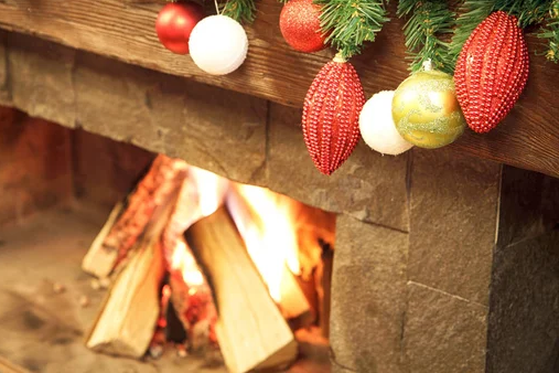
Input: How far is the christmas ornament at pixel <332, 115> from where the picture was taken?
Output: about 140 centimetres
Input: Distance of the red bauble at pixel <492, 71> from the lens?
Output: about 129 centimetres
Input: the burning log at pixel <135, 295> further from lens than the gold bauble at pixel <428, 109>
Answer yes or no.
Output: yes
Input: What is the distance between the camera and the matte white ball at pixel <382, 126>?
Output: about 138 centimetres
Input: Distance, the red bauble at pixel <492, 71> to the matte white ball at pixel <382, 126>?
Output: about 14 centimetres
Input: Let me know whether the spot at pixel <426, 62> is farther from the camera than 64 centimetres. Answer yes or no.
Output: yes
